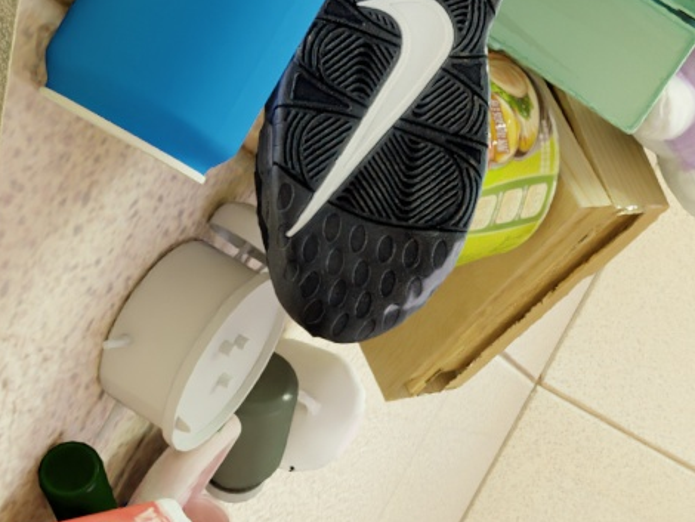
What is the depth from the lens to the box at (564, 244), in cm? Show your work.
Edge pixels: (578, 102), (391, 401)
True size across the view ≈ 22.4 cm
Size in the image = sqrt((578 - 391)^2 + (401 - 102)^2) = 353 px
Focal length ≈ 1360 px
Depth = focal length * true size / size in the image = 1360 * 22.4 / 353 = 86.3 cm
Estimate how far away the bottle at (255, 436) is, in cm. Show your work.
Edge pixels: (281, 355), (226, 501)
True size across the view ≈ 10.1 cm
Size in the image = sqrt((281 - 226)^2 + (501 - 355)^2) = 156 px
Depth = focal length * true size / size in the image = 1360 * 10.1 / 156 = 88.1 cm
